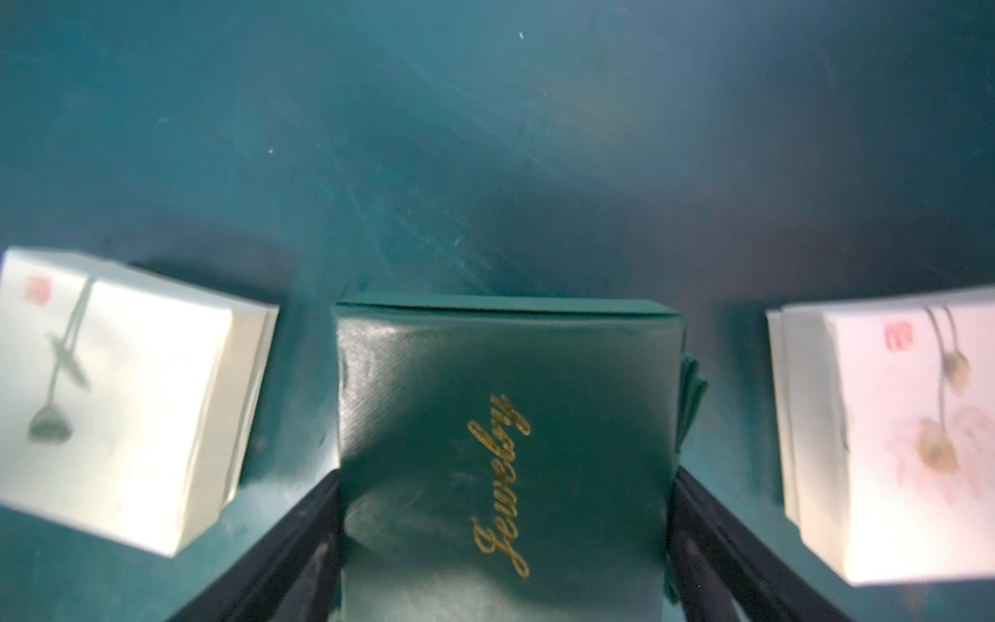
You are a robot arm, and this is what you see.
Fingertips to the dark green cardboard box at (516, 409), what's the distance? (Unit: centimetres) Reply in plain English.
Distance is 3.1 centimeters.
